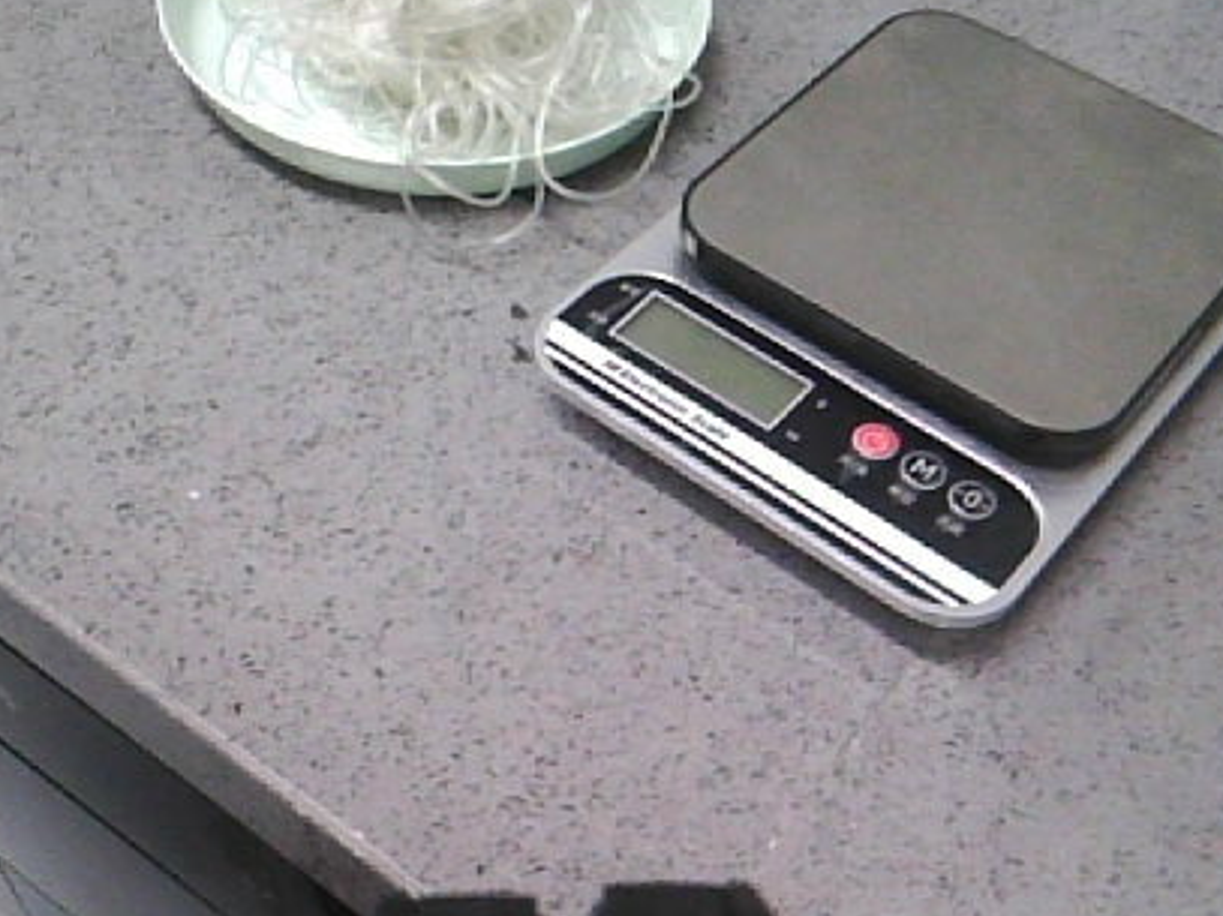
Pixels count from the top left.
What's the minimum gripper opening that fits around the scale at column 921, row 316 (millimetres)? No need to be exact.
141 millimeters
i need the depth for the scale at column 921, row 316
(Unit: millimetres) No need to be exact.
397 millimeters
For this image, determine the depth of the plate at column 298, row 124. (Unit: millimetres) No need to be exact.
469 millimeters
